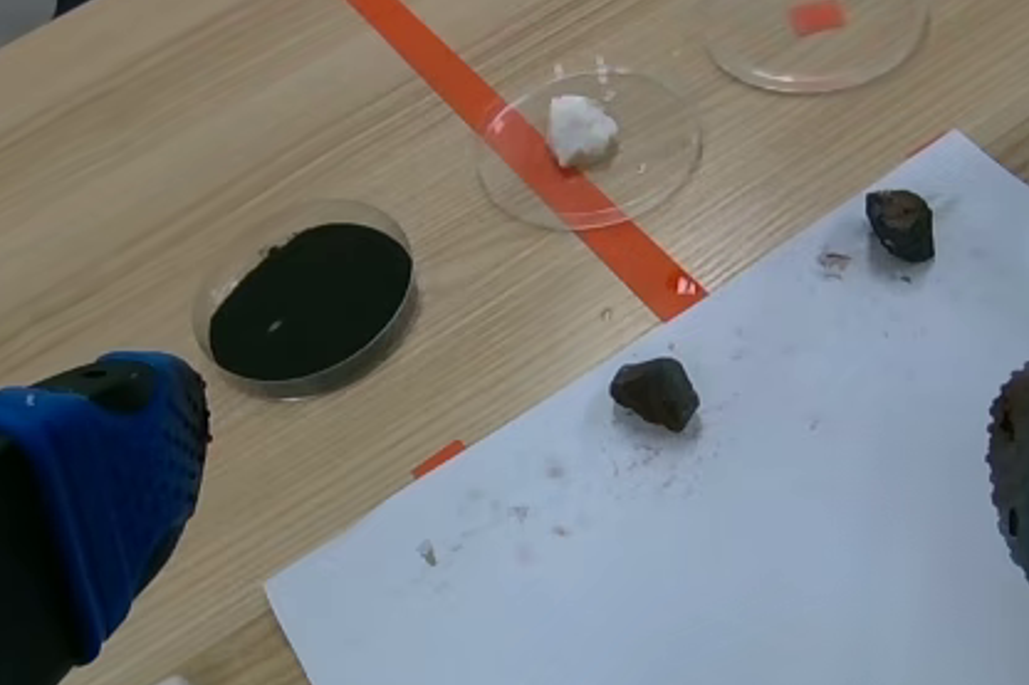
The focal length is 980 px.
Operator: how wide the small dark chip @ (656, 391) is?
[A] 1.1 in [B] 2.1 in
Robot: A
